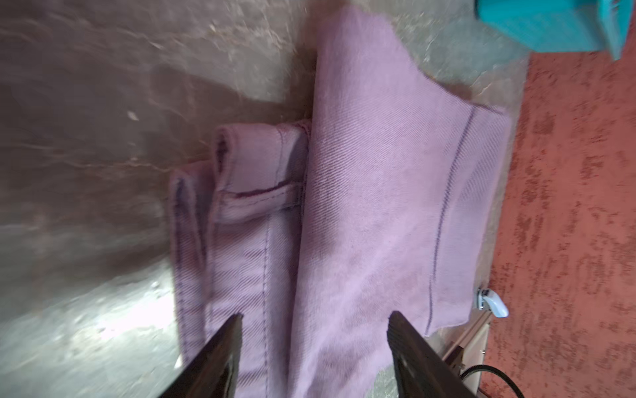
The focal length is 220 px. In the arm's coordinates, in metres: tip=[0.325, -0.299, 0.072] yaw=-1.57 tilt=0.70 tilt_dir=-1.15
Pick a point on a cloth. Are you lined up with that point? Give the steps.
Cloth: at (396, 173)
Where the gripper would land if lowered vertically: (271, 284)
Gap right in the picture ≈ 0.084 m
Gap up in the picture ≈ 0.053 m
Picture right, in the arm's axes = (cos(yaw), sin(yaw)) = (cos(-1.57), sin(-1.57)) = (0.001, -1.000)
Picture up, in the arm's axes = (-sin(yaw), cos(yaw)) = (1.000, 0.001)
Move = gap right × picture right + gap up × picture up = 0.084 × (0.001, -1.000) + 0.053 × (1.000, 0.001) = (0.053, -0.084) m
New position = tip + move = (0.325, -0.299) + (0.053, -0.084) = (0.378, -0.383) m
Distance to move = √(0.053² + (-0.084)²) = 0.099 m
Lined up (within 0.02 m)? 0.099 ≥ 0.02, so no
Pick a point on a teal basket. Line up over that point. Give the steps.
Teal basket: at (551, 25)
Where the gripper would land if lowered vertically: (271, 284)
Gap right in the picture ≈ 0.345 m
Gap up in the picture ≈ 0.199 m
Picture right, in the arm's axes = (cos(yaw), sin(yaw)) = (cos(-1.57), sin(-1.57)) = (0.001, -1.000)
Picture up, in the arm's axes = (-sin(yaw), cos(yaw)) = (1.000, 0.001)
Move = gap right × picture right + gap up × picture up = 0.345 × (0.001, -1.000) + 0.199 × (1.000, 0.001) = (0.199, -0.345) m
New position = tip + move = (0.325, -0.299) + (0.199, -0.345) = (0.524, -0.644) m
Distance to move = √(0.199² + (-0.345)²) = 0.398 m
Lined up to begin with (within 0.02 m)? 0.398 ≥ 0.02, so no
